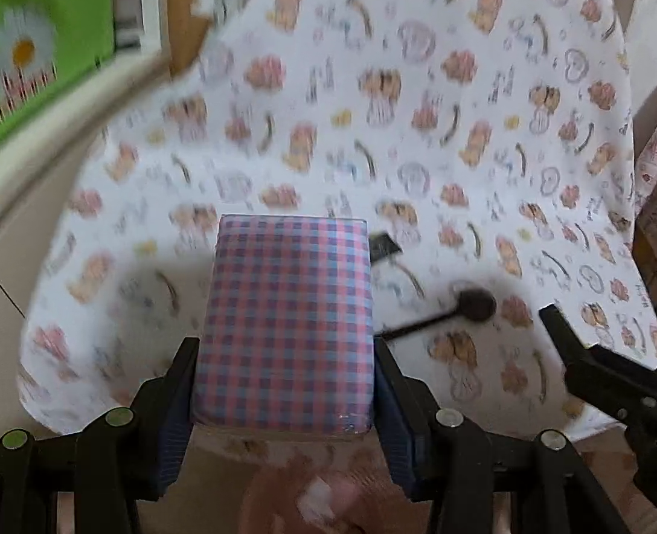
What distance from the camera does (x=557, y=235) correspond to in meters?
0.341

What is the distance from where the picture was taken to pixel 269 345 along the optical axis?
100 mm

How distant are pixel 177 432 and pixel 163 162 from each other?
0.290m

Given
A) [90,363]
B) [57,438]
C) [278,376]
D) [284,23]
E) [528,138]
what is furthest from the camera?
[528,138]

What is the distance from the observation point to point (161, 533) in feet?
1.389

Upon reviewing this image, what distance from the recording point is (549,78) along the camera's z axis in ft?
0.897

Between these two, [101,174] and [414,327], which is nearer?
[414,327]

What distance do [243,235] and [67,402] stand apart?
26.9cm

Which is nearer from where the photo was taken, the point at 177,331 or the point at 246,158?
the point at 177,331

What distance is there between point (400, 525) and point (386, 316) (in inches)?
15.22

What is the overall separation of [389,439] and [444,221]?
10.37 inches

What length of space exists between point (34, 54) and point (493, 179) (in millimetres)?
514

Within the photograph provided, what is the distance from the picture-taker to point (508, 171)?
345 millimetres

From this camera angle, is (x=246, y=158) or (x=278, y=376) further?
(x=246, y=158)

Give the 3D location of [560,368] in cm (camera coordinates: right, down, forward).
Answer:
(17.9, 7.8, 23.6)

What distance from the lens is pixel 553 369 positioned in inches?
9.24

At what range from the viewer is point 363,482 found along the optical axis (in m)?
0.535

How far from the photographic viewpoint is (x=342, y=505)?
0.506m

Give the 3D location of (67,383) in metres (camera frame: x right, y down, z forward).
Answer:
(-0.206, 0.099, 0.235)

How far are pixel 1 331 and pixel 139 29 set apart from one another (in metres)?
0.466

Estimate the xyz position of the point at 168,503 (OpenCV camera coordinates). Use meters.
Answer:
(-0.236, 0.378, 0.457)

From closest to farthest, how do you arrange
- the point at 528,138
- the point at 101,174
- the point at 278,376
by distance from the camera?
the point at 278,376 → the point at 101,174 → the point at 528,138

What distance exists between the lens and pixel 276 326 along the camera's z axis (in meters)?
0.103
